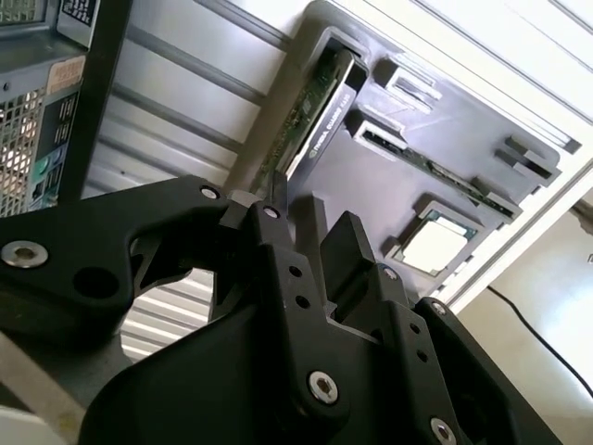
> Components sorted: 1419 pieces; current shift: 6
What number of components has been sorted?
A total of 1419 pieces has been sorted.
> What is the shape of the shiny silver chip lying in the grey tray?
Roughly square.
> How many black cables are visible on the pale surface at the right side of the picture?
There is one black cable visible on the right side.
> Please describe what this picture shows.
A black robotic gripper is positioned above a grey tray holding computer components, with part of a metal computer case visible at the upper left.
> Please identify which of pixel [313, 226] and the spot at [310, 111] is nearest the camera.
the spot at [310, 111]
